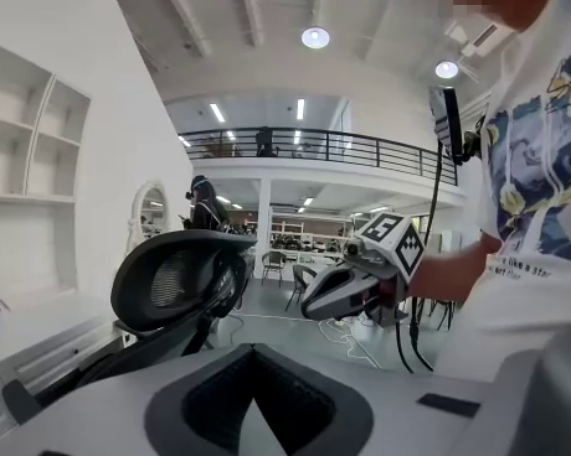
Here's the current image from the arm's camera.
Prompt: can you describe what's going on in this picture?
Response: it's a wide view of a bright, white-walled indoor space with an upper level behind a dark railing. someone in a printed white top stands on the right, holding a gripper-like device with black and white markers on it. there are chairs around the room, and another person in dark clothes is standing further back.

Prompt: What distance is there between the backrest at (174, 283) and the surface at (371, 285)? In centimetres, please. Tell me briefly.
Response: The distance from the backrest at (174, 283) to the surface at (371, 285) is 27 cm.

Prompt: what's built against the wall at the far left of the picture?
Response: white open shelves

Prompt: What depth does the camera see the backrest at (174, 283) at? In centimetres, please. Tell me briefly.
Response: Relative to the camera, the backrest at (174, 283) sits at a depth of 24 cm.

